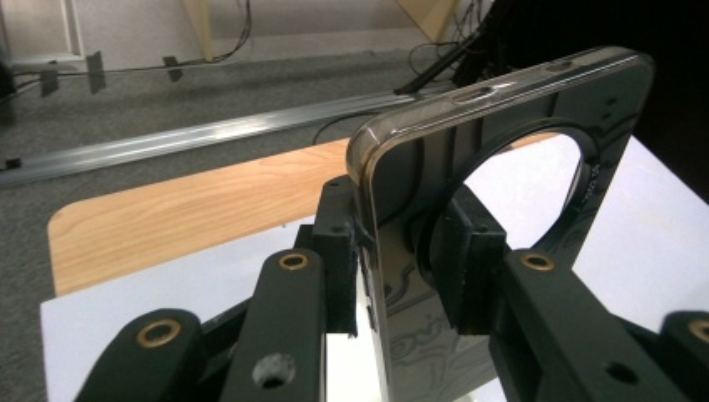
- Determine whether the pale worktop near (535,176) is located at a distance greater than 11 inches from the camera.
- Yep.
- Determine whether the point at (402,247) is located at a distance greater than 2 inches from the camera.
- Yep.
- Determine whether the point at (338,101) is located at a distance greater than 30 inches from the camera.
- Yep.
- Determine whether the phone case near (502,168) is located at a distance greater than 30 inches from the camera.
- Nope.
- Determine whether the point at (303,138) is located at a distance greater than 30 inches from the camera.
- Yep.
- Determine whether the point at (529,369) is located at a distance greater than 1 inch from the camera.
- Yep.
